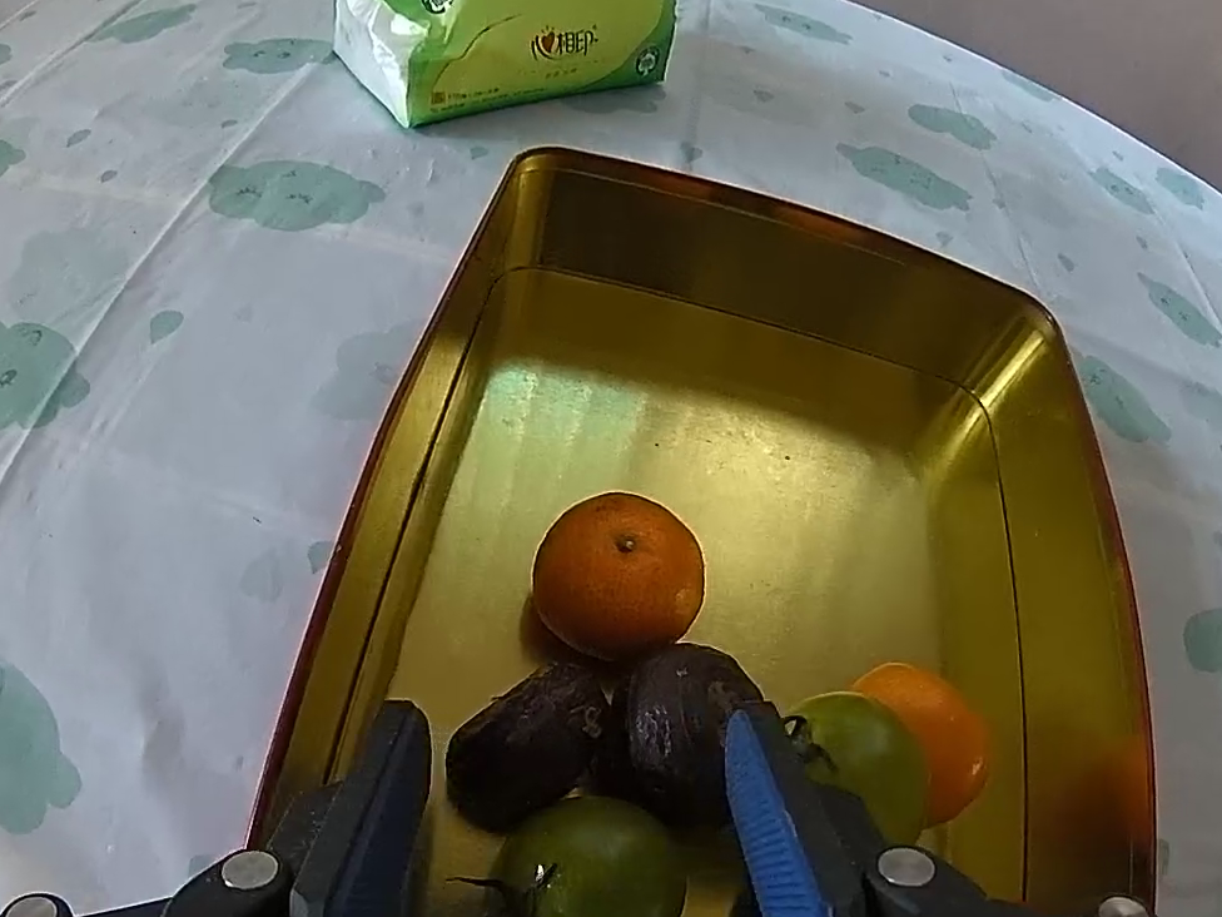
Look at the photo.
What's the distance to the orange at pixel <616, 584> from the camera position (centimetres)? 16.0 cm
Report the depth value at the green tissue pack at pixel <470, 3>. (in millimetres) 250 mm
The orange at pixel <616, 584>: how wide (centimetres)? 3.7 cm
